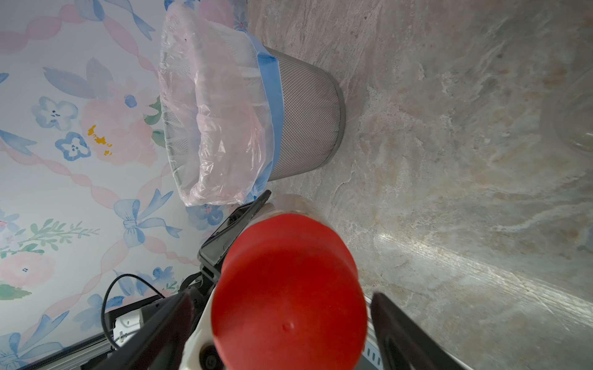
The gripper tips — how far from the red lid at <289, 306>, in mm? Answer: roughly 17 mm
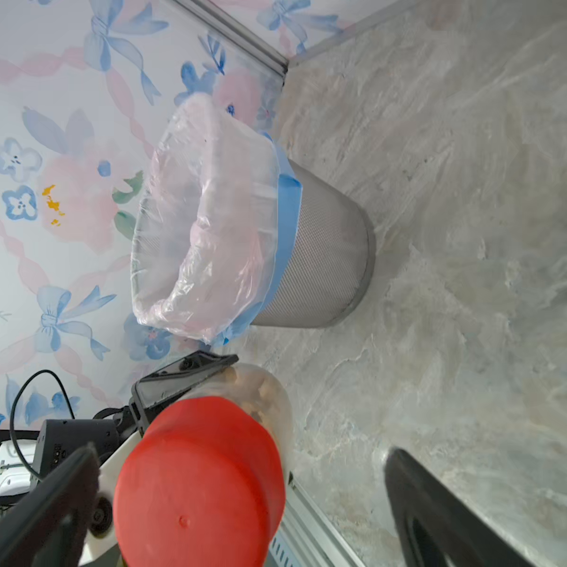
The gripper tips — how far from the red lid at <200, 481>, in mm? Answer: roughly 37 mm
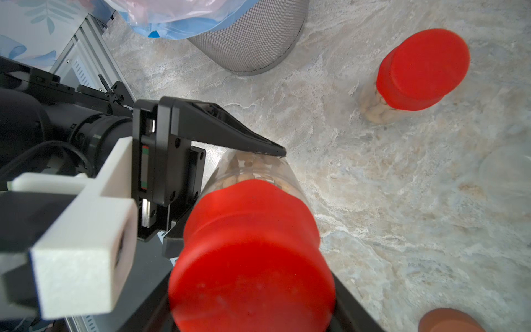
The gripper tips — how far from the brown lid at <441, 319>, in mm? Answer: roughly 375 mm
